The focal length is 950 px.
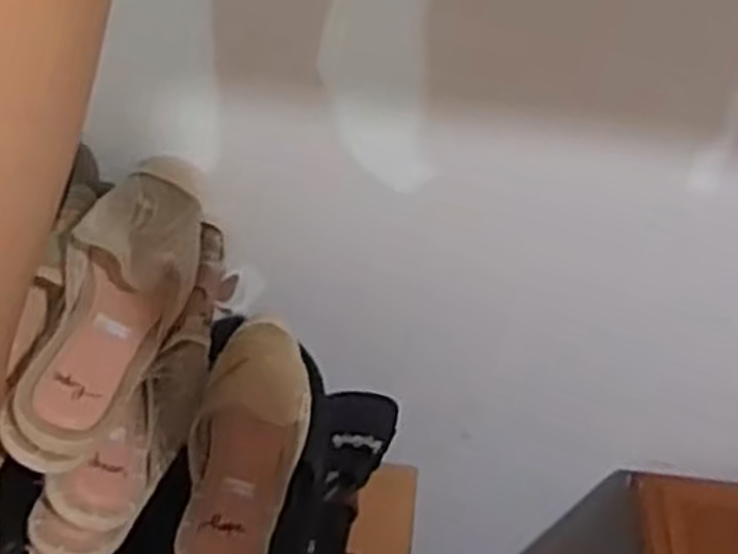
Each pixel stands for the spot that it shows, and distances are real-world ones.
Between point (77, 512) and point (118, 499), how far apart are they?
0.088ft

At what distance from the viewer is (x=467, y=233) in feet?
2.50

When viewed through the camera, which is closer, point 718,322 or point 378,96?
point 378,96

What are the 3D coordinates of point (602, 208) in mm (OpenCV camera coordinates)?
(179, -53, 749)

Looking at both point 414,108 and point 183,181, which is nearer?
point 414,108

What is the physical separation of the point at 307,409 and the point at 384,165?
198 millimetres

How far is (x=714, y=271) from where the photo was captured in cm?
79.0

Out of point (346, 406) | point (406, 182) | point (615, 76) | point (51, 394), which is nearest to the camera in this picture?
point (51, 394)

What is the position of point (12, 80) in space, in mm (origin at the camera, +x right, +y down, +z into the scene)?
(-84, -46, 220)

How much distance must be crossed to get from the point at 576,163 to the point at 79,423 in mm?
402

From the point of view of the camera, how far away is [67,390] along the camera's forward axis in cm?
59.0

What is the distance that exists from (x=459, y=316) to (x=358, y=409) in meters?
0.15

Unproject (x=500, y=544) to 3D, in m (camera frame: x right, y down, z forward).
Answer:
(0.142, 0.290, 1.042)

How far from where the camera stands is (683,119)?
2.278ft

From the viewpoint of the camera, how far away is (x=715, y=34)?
2.128ft

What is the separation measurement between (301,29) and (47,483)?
1.162 feet

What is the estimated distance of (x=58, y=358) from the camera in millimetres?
605

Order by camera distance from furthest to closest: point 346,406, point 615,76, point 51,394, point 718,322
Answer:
1. point 346,406
2. point 718,322
3. point 615,76
4. point 51,394

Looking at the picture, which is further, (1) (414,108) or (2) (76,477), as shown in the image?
(1) (414,108)

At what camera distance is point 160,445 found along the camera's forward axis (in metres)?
0.69

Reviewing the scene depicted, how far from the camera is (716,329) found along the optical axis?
2.732 feet

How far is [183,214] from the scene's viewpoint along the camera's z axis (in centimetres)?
71.7

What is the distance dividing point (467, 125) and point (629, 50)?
0.12 m
